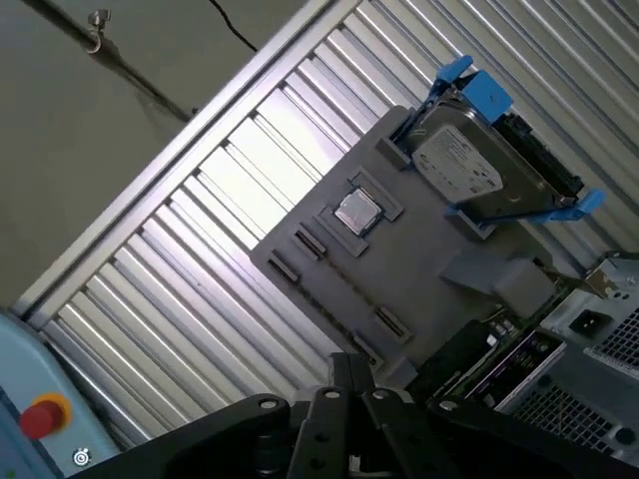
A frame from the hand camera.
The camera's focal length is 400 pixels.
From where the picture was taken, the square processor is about 0.361 m away.
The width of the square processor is 0.035 m.
